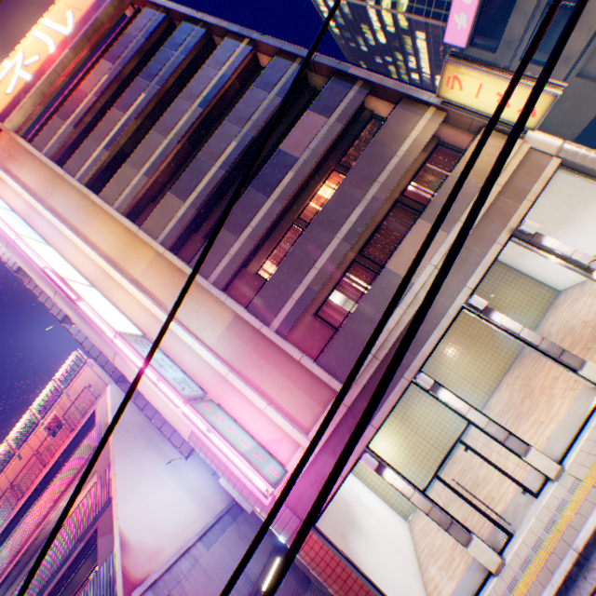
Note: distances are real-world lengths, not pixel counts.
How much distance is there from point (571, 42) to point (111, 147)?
23.5 metres

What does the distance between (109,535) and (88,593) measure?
1515 millimetres

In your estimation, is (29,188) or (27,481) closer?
(29,188)

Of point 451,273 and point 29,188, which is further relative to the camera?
point 29,188

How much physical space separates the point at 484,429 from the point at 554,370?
5.14 meters

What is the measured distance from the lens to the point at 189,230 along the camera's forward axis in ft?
43.8

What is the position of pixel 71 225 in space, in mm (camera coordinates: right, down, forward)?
(-10600, -3374, 13930)

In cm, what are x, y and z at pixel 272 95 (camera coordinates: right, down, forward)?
(-111, -874, 1286)

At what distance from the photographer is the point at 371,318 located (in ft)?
31.8

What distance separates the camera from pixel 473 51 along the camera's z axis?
59.4ft

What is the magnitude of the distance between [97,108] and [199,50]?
6286 mm

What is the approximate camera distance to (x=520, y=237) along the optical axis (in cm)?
961

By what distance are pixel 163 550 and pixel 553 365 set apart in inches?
630

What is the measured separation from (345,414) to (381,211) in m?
7.79

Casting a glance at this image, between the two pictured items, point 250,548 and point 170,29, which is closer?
point 250,548

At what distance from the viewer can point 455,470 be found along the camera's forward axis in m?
13.3

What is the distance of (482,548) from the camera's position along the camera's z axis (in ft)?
25.7

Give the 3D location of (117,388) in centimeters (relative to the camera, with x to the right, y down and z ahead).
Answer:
(-1061, 535, 1755)

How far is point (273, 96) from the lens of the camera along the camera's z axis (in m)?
12.8

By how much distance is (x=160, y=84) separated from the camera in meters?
14.6

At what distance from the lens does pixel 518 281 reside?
16.0 metres

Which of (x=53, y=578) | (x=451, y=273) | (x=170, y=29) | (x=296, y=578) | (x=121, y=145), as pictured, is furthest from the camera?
(x=170, y=29)

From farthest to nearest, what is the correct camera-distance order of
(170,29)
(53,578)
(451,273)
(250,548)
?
(170,29)
(53,578)
(451,273)
(250,548)
